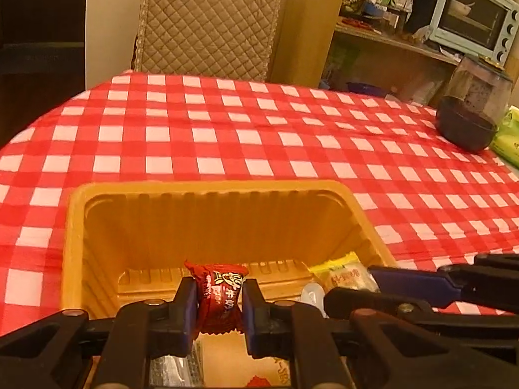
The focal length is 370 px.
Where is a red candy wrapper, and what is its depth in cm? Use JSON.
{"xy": [220, 297], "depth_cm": 13.7}
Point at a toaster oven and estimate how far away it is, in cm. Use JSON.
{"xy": [476, 15], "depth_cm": 105.5}
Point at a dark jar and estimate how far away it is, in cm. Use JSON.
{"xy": [473, 110], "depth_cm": 53.1}
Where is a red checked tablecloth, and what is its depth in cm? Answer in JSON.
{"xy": [231, 130], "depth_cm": 46.5}
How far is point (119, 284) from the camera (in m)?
0.269
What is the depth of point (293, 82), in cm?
122.8
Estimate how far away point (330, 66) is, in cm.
137.1
